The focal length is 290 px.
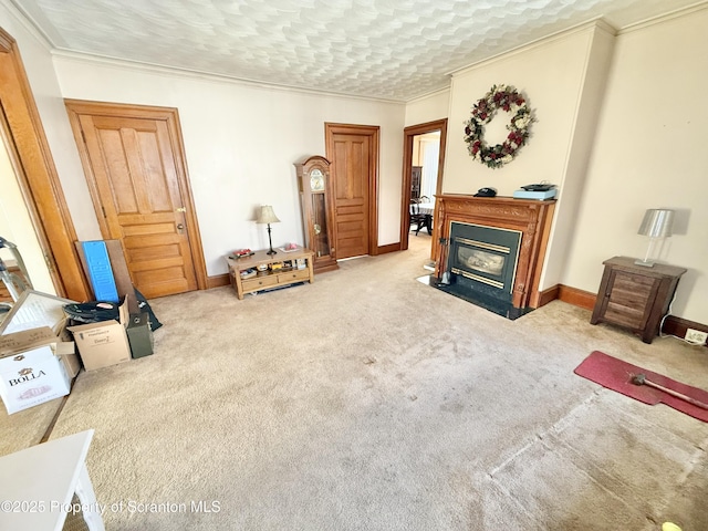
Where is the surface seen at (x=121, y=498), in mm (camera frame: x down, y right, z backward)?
(1055, -1055, -1308)

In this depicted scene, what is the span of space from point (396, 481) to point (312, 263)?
111 inches

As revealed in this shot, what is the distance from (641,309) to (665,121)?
1.55 metres

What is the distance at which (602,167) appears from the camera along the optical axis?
2.74 metres

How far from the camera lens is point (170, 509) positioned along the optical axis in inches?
50.1

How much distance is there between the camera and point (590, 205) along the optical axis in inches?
113

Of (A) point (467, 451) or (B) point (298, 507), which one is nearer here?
(B) point (298, 507)

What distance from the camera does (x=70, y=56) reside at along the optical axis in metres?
2.64

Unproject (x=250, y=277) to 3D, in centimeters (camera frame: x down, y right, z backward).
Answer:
(14, -124, -346)

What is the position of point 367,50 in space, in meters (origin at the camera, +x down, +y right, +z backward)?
(-2.03, 0.13, -2.72)

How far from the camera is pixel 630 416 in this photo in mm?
1713

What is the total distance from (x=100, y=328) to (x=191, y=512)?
1594mm

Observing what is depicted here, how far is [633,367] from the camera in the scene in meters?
2.13

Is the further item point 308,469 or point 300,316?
point 300,316

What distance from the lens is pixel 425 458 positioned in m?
1.49

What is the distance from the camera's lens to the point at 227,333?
2697mm

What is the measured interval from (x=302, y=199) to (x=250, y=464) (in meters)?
3.21

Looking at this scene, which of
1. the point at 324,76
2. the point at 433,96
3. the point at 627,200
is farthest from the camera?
the point at 433,96

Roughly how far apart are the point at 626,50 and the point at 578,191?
118cm

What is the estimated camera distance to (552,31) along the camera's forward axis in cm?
246

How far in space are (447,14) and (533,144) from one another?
4.70 ft

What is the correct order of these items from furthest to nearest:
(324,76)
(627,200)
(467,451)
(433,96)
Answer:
1. (433,96)
2. (324,76)
3. (627,200)
4. (467,451)

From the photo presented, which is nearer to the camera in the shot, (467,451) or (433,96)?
(467,451)
